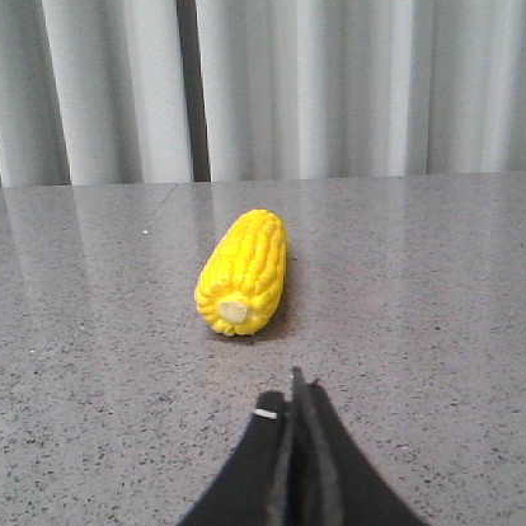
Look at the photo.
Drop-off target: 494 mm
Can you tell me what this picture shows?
A yellow ear of corn lies on a speckled gray surface in front of a pale, vertically ridged backdrop, with a dark gripper at the bottom edge.
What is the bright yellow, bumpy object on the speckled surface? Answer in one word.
Corn
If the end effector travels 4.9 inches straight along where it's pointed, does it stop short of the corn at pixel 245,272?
yes
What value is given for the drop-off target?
494 mm
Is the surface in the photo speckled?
Yes, it is speckled.
